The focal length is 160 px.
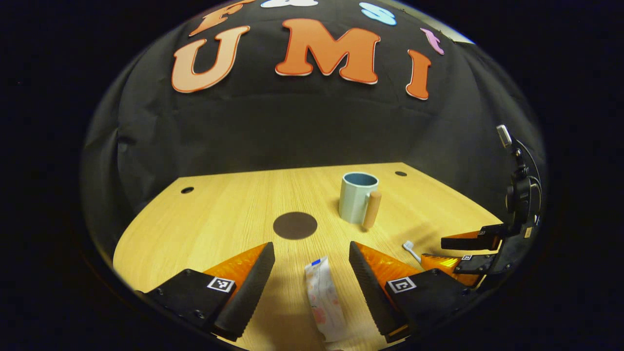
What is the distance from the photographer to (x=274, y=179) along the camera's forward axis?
0.54 m

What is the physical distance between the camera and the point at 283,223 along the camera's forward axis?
0.33 meters

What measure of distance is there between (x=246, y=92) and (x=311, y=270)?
0.57 m

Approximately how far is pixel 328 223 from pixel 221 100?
547 mm

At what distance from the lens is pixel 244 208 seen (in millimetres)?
371

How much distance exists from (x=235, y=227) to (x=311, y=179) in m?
0.32

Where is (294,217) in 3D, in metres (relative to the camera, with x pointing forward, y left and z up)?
(0.346, 0.039, -0.097)

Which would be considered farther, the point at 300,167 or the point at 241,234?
the point at 300,167

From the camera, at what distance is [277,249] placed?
0.836 feet

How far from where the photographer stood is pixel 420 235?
0.872ft

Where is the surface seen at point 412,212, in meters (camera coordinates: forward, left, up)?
(0.347, -0.270, -0.099)

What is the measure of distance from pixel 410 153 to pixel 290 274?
2.692ft

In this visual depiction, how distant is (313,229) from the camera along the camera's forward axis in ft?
1.01

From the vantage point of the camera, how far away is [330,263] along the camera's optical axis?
8.97 inches

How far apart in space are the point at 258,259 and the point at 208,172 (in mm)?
643

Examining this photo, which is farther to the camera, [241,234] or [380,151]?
[380,151]

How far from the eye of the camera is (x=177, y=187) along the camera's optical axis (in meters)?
0.45

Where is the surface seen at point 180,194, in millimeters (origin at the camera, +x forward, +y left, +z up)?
(405, 466, -60)

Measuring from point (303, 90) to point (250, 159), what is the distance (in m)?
0.36

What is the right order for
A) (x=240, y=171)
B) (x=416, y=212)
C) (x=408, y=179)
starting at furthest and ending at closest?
(x=240, y=171)
(x=408, y=179)
(x=416, y=212)

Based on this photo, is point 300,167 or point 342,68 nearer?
point 342,68

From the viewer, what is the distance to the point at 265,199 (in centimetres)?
41.7

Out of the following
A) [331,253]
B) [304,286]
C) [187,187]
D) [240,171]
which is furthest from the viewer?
[240,171]
